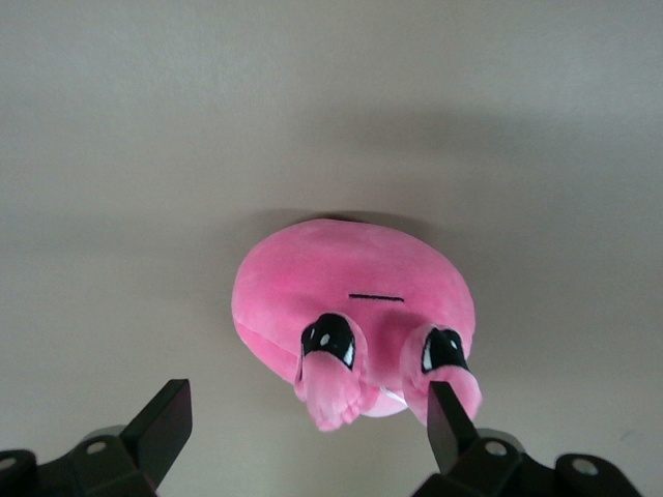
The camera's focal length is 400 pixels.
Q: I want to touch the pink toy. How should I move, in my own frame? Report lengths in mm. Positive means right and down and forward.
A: (+22, -21, +80)
